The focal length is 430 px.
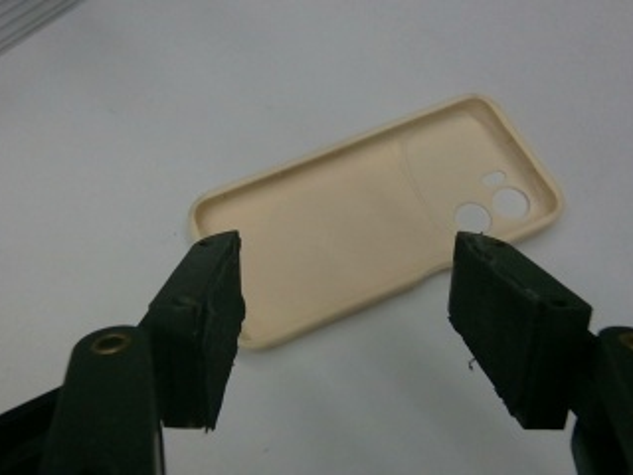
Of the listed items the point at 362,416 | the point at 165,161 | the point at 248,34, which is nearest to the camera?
the point at 362,416

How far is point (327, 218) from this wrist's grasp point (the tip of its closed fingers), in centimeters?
10.0

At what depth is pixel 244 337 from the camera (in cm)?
19.1

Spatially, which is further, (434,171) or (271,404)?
(434,171)

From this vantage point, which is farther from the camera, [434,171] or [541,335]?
[434,171]

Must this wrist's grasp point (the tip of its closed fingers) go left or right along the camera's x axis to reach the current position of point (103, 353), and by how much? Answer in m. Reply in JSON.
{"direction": "left", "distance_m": 0.040}

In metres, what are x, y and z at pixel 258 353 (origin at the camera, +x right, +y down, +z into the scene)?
(-0.026, 0.051, 0.189)

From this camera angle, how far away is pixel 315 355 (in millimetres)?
188

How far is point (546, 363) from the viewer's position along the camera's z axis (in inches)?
2.79

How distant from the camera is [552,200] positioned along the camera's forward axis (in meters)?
0.20

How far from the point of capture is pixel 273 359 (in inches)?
7.39

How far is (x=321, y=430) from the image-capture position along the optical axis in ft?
0.58

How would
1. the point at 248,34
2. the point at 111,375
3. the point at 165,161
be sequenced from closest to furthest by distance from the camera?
the point at 111,375
the point at 165,161
the point at 248,34

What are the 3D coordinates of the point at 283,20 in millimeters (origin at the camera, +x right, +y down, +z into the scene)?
(-20, -133, 263)

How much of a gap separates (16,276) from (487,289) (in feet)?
0.72

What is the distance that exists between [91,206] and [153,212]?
0.110ft

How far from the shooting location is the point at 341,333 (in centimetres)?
19.1

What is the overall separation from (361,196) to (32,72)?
0.703 ft

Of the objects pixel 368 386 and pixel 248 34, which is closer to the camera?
pixel 368 386

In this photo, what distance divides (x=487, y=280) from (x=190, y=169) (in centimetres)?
17.9

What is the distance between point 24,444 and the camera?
60 millimetres

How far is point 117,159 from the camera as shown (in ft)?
0.76

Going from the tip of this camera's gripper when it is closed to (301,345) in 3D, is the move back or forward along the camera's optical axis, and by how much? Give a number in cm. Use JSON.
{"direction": "forward", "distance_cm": 7.7}

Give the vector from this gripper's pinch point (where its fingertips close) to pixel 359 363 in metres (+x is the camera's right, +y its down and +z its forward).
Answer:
(0.011, 0.048, 0.073)

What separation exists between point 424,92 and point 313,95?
0.201ft

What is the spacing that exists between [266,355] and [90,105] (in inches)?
6.95

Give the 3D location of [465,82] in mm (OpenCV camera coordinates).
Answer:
(83, -86, 239)
